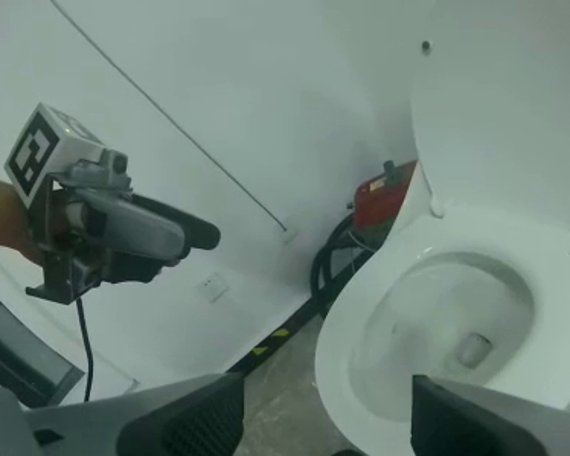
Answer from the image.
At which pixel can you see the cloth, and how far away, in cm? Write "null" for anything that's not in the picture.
null
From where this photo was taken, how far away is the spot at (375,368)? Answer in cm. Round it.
31
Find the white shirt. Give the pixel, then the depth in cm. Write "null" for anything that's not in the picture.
null
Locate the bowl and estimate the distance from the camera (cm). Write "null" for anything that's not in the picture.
(462,316), 39 cm
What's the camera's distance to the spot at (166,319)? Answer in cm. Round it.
75
